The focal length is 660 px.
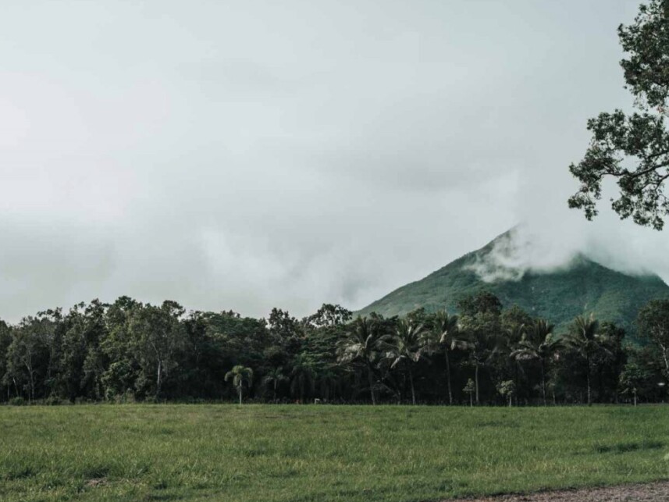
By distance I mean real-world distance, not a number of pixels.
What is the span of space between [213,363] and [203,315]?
7155mm

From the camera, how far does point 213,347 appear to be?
2888 inches

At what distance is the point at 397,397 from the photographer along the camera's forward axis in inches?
2859

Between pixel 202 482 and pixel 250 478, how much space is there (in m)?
1.16

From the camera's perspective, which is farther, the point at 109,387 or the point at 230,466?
the point at 109,387

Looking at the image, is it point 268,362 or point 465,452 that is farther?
point 268,362

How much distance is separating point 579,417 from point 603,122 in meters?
17.3

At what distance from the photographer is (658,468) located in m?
14.5

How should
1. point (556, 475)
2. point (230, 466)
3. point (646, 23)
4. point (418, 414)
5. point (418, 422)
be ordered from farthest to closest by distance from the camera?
1. point (418, 414)
2. point (418, 422)
3. point (646, 23)
4. point (230, 466)
5. point (556, 475)

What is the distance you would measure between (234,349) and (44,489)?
61534 mm

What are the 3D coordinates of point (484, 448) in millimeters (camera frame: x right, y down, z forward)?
(4302, 5646, 18988)

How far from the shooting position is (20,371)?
78.8 meters

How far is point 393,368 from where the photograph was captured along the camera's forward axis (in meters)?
74.1

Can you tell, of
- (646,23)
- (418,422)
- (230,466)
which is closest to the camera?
(230,466)

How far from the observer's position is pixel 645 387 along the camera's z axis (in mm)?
75294

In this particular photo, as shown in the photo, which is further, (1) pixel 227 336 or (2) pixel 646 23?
(1) pixel 227 336

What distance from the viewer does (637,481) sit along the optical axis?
12736 mm

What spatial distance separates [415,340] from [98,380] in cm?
3446

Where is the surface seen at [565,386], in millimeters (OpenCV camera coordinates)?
(26054, 15190, 74133)

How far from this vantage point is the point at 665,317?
72113 mm

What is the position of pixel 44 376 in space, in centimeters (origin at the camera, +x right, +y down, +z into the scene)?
(-3417, 1481, 8008)

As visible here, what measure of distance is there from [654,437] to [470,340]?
4820 cm

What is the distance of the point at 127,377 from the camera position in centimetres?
6922
